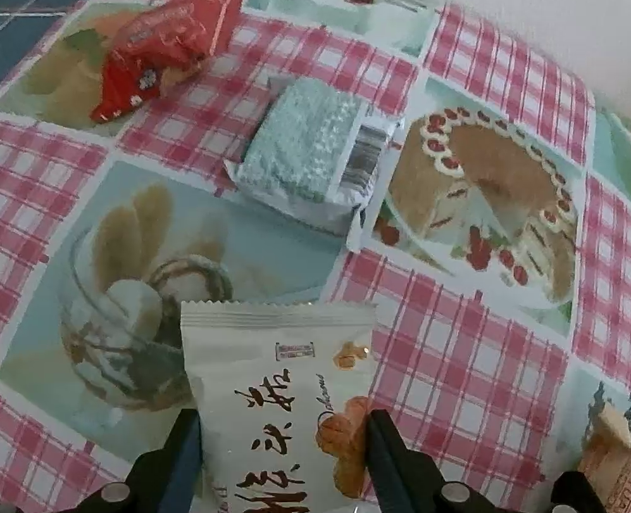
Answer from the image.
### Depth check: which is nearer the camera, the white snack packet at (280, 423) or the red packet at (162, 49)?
white snack packet

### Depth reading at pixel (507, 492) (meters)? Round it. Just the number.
0.13

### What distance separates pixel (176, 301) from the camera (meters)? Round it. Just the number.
0.14

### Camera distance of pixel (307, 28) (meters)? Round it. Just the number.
0.20

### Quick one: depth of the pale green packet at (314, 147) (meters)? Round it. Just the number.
0.15

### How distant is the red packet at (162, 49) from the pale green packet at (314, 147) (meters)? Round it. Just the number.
0.08

